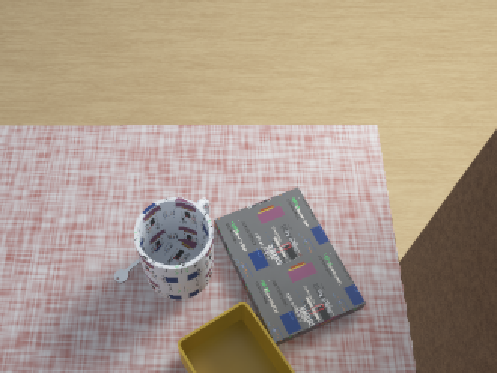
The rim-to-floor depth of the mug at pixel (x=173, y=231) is 113 millimeters.
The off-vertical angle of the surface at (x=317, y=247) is 90 deg.
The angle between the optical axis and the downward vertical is 30 deg.
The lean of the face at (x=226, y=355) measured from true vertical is 90 deg.
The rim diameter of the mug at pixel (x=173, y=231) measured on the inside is 89 millimeters.
